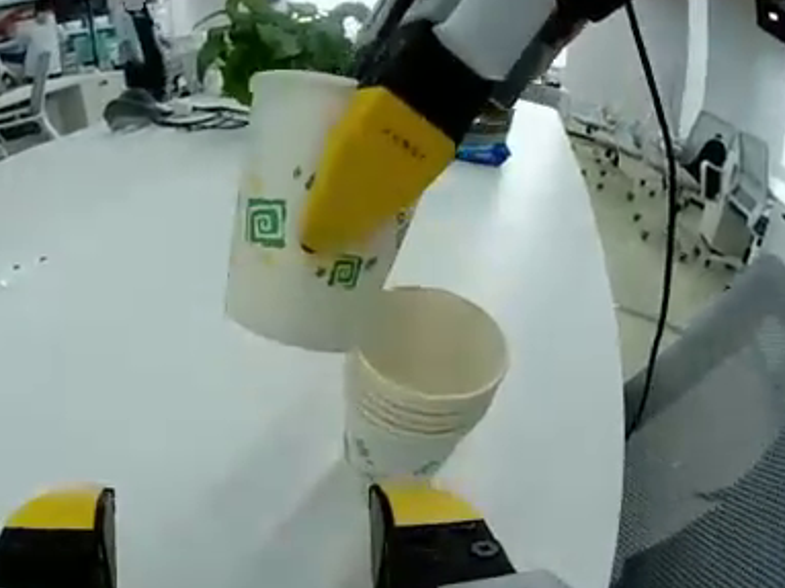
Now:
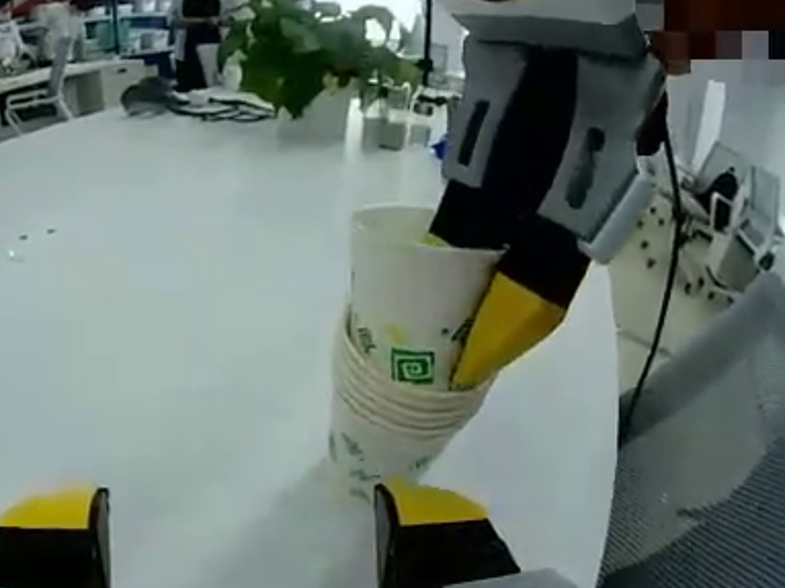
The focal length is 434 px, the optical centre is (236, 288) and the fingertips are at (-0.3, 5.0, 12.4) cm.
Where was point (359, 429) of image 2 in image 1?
[369, 432]
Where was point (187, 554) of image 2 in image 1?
[204, 564]
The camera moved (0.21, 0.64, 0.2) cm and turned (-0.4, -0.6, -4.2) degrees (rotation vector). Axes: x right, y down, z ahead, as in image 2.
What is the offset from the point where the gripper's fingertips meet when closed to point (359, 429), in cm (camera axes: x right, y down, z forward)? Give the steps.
In image 1: (369, 432)
Lens distortion: too large to triangulate
Depth: about 17.4 cm
Right of the camera: about 5.3 cm
Down from the camera: about 6.0 cm
From the fingertips = (right, down, depth) - fingertips = (5.3, 6.0, 17.4) - (-0.3, 5.0, 12.4) = (5.6, 1.0, 5.0) cm
Between the fingers? no
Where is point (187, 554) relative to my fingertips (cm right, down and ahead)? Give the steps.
In image 1: (204, 564)
Lens distortion: too large to triangulate
Depth: about 19.0 cm
Right of the camera: about -2.5 cm
Down from the camera: about 13.5 cm
From the fingertips = (right, down, depth) - fingertips = (-2.5, 13.5, 19.0) - (-0.3, 5.0, 12.4) = (-2.2, 8.5, 6.6) cm
Between the fingers? no
